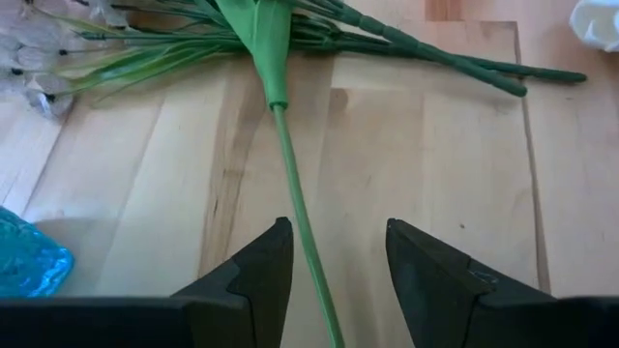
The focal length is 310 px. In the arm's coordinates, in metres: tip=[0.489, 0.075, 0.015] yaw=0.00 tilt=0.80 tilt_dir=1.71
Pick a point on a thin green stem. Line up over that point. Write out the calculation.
Thin green stem: at (296, 208)
Spot straight below the gripper: (343, 241)
Gap right in the image ~ -0.018 m
Gap up in the image ~ 0.013 m
Image right, in the arm's axes = (cos(yaw), sin(yaw)) = (cos(0.00), sin(0.00)) = (1.000, 0.000)
Image up, in the arm's axes = (-sin(yaw), cos(yaw)) = (0.000, 1.000)
Move = gap right * image right + gap up * image up = -0.018 * (1.000, 0.000) + 0.013 * (0.000, 1.000) = (-0.018, 0.013) m
New position = tip + move = (0.489, 0.075) + (-0.018, 0.013) = (0.471, 0.088) m
Length of the move = sqrt((-0.018)**2 + 0.013**2) = 0.022 m
Lined up already (within 0.02 m)? 0.022 >= 0.02, so no
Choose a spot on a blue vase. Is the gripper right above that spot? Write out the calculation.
Blue vase: at (28, 266)
Spot straight below the gripper: (343, 241)
Gap right in the image ~ -0.115 m
Gap up in the image ~ -0.010 m
Image right, in the arm's axes = (cos(yaw), sin(yaw)) = (cos(0.00), sin(0.00)) = (1.000, 0.000)
Image up, in the arm's axes = (-sin(yaw), cos(yaw)) = (0.000, 1.000)
Move = gap right * image right + gap up * image up = -0.115 * (1.000, 0.000) + (-0.010) * (0.000, 1.000) = (-0.115, -0.010) m
New position = tip + move = (0.489, 0.075) + (-0.115, -0.010) = (0.374, 0.065) m
Length of the move = sqrt((-0.115)**2 + (-0.010)**2) = 0.115 m
Lined up (within 0.02 m)? 0.115 >= 0.02, so no
